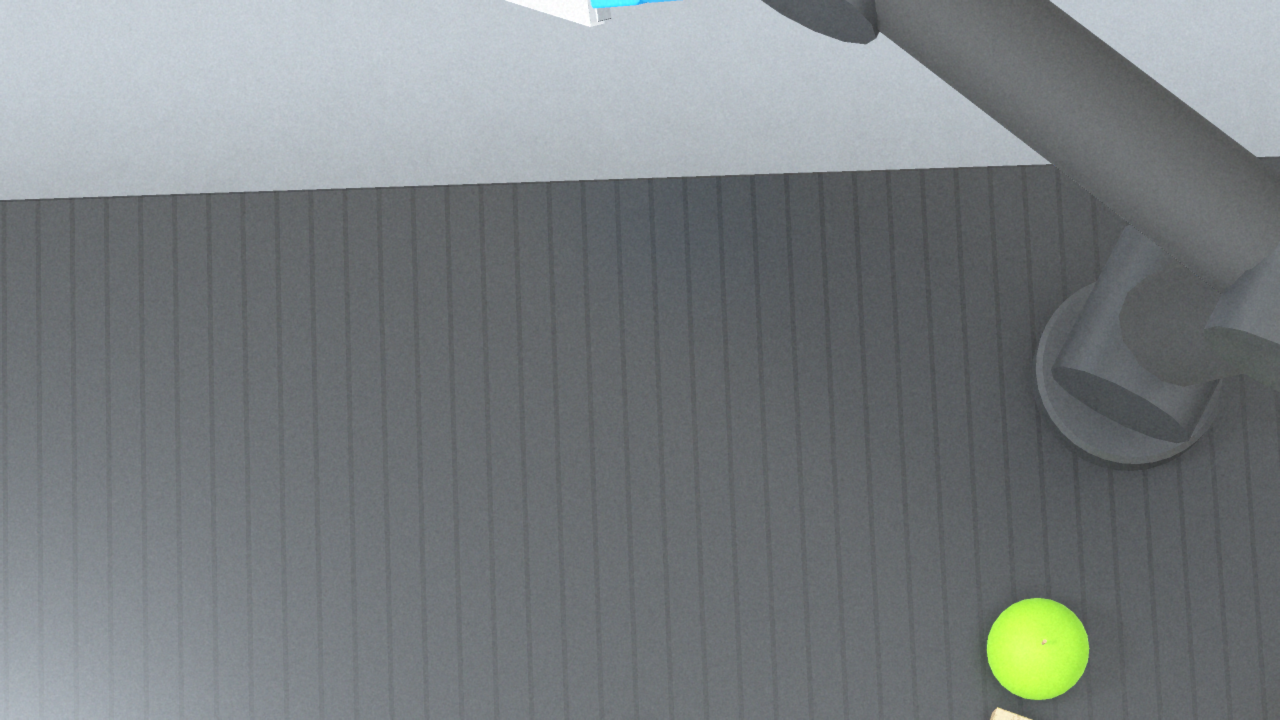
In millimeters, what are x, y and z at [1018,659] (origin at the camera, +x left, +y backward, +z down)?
(-247, -2507, 195)

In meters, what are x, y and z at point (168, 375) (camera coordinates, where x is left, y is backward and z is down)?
(0.319, -2.598, 0.010)

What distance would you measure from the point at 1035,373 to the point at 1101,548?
126 mm

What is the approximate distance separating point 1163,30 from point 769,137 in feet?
1.243

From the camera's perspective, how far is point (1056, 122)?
2.204 m

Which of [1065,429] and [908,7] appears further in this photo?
[1065,429]

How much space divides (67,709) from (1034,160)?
4.234 ft

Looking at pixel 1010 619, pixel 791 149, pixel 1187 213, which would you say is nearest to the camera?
pixel 1187 213

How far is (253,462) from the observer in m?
2.586

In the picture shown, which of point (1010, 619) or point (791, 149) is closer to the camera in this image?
point (1010, 619)

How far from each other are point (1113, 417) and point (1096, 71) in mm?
352

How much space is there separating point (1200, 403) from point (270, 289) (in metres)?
0.637

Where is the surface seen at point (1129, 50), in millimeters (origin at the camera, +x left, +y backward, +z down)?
(-452, -3545, -285)

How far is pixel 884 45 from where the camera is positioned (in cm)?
354.4

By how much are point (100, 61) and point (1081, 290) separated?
4.132 ft

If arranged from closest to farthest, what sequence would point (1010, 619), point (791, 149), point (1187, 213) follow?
1. point (1187, 213)
2. point (1010, 619)
3. point (791, 149)

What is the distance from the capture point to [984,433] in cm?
259.5

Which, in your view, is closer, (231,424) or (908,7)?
(908,7)

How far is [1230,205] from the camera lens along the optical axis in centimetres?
217.1

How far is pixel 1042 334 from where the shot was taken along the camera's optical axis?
2.577m

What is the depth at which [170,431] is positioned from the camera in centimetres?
259.0

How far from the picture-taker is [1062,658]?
8.222 feet

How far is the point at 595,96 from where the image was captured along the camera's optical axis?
11.586 ft
